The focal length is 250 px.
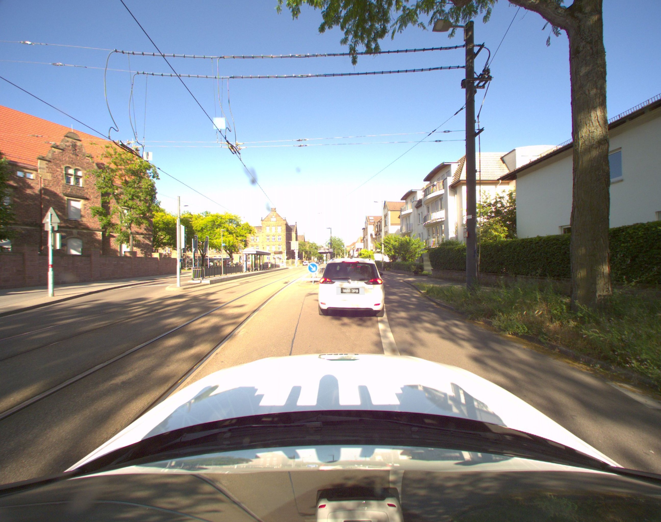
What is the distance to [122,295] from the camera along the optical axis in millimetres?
12351

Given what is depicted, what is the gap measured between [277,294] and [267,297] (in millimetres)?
814

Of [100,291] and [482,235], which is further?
[482,235]

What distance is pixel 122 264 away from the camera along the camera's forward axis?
77.8 feet

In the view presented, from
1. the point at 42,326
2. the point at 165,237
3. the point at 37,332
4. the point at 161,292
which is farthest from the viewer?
the point at 165,237

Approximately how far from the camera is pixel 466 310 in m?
6.93

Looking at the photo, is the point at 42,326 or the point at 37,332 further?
the point at 42,326

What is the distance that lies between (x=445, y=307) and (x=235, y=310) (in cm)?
665

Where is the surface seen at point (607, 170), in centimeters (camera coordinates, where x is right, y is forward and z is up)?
(486, 442, 158)

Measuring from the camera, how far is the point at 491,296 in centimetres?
611

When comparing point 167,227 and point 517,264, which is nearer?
point 517,264

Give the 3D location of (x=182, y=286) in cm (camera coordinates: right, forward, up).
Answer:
(-934, 1510, -162)

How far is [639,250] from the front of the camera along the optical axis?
650 cm

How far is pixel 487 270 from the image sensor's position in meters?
12.6

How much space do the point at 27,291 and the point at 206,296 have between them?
1068 cm

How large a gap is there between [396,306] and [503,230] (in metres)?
12.5

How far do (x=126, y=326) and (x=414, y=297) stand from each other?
966 cm

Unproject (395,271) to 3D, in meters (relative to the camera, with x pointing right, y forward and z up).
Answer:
(7.14, 29.11, -1.33)

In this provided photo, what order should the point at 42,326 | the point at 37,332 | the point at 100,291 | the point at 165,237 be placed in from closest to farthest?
the point at 37,332, the point at 42,326, the point at 100,291, the point at 165,237

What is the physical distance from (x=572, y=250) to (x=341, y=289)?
4794 millimetres

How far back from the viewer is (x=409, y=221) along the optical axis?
3618 cm

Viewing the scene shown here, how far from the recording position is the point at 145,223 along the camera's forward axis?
105 ft

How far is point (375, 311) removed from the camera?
274 inches
